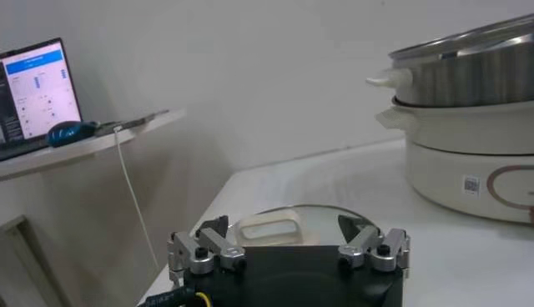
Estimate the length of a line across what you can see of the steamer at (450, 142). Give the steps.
Real span ~ 21.3 cm
Edges: (450, 36), (450, 208)
Span in the image = 208 - 36 = 172 px
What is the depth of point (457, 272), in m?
0.28
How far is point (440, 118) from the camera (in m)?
0.33
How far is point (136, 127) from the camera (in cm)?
44.8
